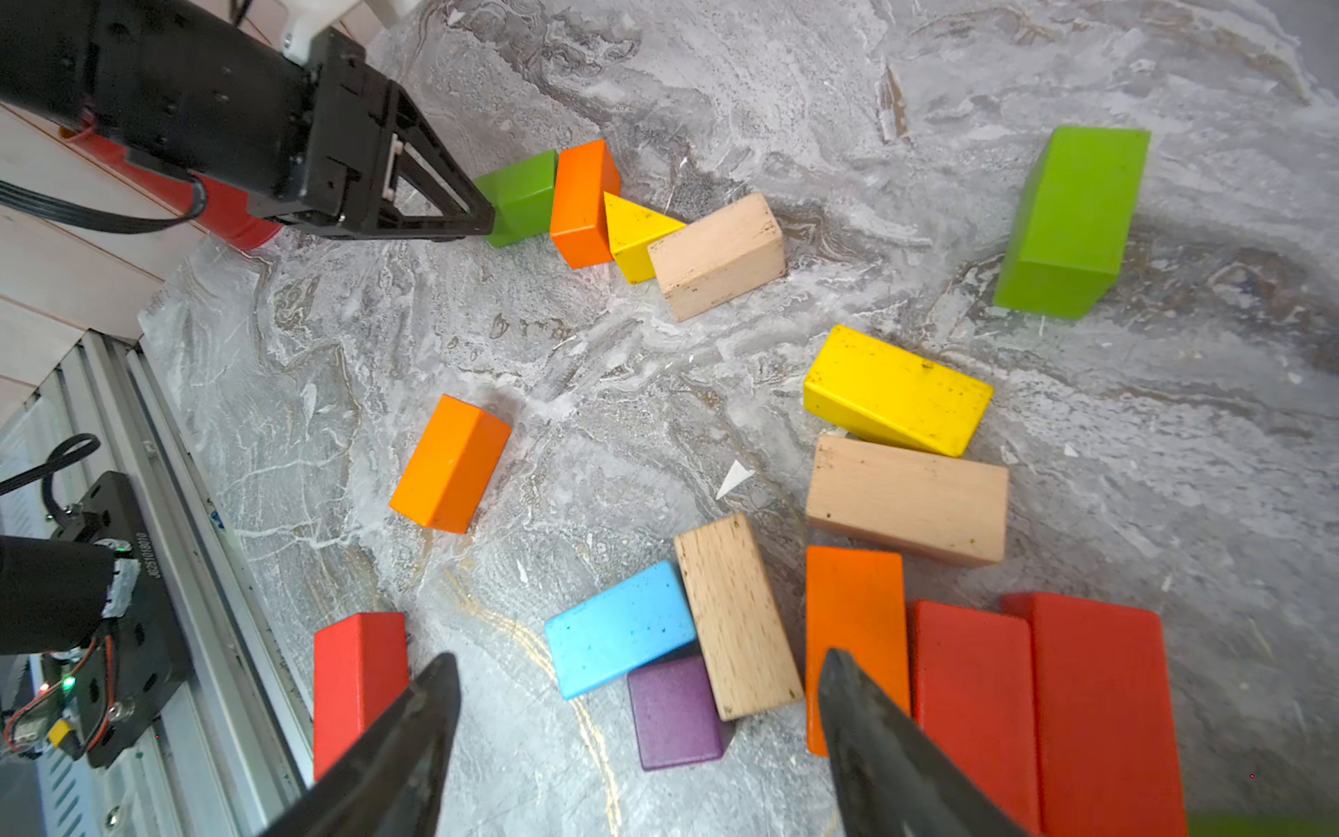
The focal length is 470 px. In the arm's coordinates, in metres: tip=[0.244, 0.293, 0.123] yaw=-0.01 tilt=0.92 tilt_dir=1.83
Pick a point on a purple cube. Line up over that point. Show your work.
Purple cube: at (674, 713)
Going straight down, the gripper lands at: (719, 661)
Error right in the picture ≈ -0.017 m
Error up in the picture ≈ -0.015 m
Picture right, in the arm's axes = (cos(yaw), sin(yaw)) = (cos(-0.01), sin(-0.01)) = (1.000, -0.010)
Picture up, in the arm's axes = (-sin(yaw), cos(yaw)) = (0.010, 1.000)
Move = error right * picture right + error up * picture up = -0.017 * (1.000, -0.010) + (-0.015) * (0.010, 1.000) = (-0.017, -0.015) m
Target = tip + move = (0.244, 0.293) + (-0.017, -0.015) = (0.227, 0.278) m
Length of the move = sqrt((-0.017)^2 + (-0.015)^2) = 0.023 m
Lined up before moving (within 0.02 m)? 0.023 >= 0.02, so no
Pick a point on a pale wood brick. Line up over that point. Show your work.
Pale wood brick: at (735, 616)
Going straight down, the gripper lands at: (719, 661)
Error right in the picture ≈ 0.007 m
Error up in the picture ≈ 0.014 m
Picture right, in the arm's axes = (cos(yaw), sin(yaw)) = (cos(-0.01), sin(-0.01)) = (1.000, -0.010)
Picture up, in the arm's axes = (-sin(yaw), cos(yaw)) = (0.010, 1.000)
Move = error right * picture right + error up * picture up = 0.007 * (1.000, -0.010) + 0.014 * (0.010, 1.000) = (0.007, 0.014) m
Target = tip + move = (0.244, 0.293) + (0.007, 0.014) = (0.251, 0.307) m
Length of the move = sqrt(0.007^2 + 0.014^2) = 0.016 m
Lined up before moving (within 0.02 m)? 0.016 < 0.02, so yes
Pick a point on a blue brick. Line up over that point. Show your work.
Blue brick: at (621, 628)
Going straight down, the gripper lands at: (719, 661)
Error right in the picture ≈ -0.037 m
Error up in the picture ≈ 0.010 m
Picture right, in the arm's axes = (cos(yaw), sin(yaw)) = (cos(-0.01), sin(-0.01)) = (1.000, -0.010)
Picture up, in the arm's axes = (-sin(yaw), cos(yaw)) = (0.010, 1.000)
Move = error right * picture right + error up * picture up = -0.037 * (1.000, -0.010) + 0.010 * (0.010, 1.000) = (-0.037, 0.010) m
Target = tip + move = (0.244, 0.293) + (-0.037, 0.010) = (0.207, 0.303) m
Length of the move = sqrt((-0.037)^2 + 0.010^2) = 0.038 m
Lined up before moving (within 0.02 m)? 0.038 >= 0.02, so no
